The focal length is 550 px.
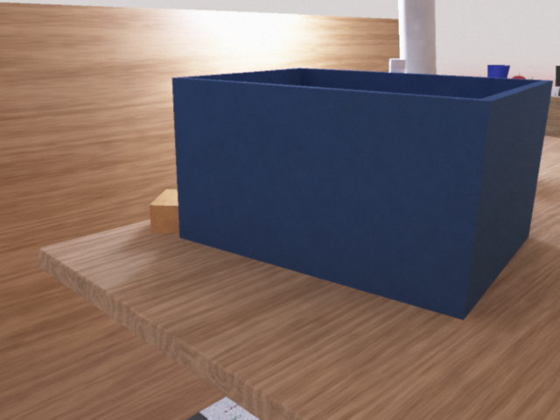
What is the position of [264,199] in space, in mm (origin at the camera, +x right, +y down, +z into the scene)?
(-19, -12, 674)

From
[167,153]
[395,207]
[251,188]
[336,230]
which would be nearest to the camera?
[395,207]

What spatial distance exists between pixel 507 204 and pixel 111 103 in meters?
0.82

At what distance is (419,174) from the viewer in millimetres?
552

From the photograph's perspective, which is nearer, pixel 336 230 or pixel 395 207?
pixel 395 207

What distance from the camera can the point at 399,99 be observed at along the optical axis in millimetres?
545

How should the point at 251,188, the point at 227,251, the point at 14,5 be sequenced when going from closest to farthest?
the point at 251,188 < the point at 227,251 < the point at 14,5

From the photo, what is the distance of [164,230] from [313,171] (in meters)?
0.28

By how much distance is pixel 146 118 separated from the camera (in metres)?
1.21

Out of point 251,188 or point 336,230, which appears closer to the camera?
point 336,230

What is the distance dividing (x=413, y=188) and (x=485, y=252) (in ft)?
0.36

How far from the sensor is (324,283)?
0.64m

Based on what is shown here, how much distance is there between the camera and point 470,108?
0.51m

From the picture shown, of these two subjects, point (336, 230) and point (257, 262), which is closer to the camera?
point (336, 230)

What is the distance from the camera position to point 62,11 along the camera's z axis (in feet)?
3.39

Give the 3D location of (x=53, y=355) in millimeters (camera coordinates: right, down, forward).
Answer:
(-481, 310, 1178)

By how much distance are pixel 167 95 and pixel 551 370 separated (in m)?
0.98

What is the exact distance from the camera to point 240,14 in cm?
132.9

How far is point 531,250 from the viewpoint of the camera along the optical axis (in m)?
0.75

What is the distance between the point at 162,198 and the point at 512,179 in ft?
1.56

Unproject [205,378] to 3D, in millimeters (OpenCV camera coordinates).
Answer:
(-68, 153, 505)

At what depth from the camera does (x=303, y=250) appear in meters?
0.66

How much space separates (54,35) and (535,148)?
0.85 m
